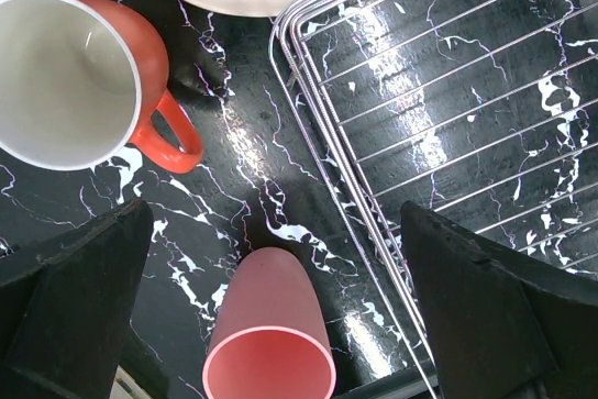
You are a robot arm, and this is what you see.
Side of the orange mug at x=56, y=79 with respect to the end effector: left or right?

To line up with the orange mug at x=56, y=79, the gripper must shift left.

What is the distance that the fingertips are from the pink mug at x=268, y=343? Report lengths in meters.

The Euclidean distance from the gripper fingertips to the pink mug at x=268, y=343 is 0.202 metres.

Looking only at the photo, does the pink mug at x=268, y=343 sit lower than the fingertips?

Yes.

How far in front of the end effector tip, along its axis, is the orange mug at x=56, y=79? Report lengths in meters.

Looking down the gripper's axis, the fingertips are behind the orange mug at x=56, y=79 by 0.114 metres.

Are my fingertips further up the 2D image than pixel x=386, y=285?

Yes.

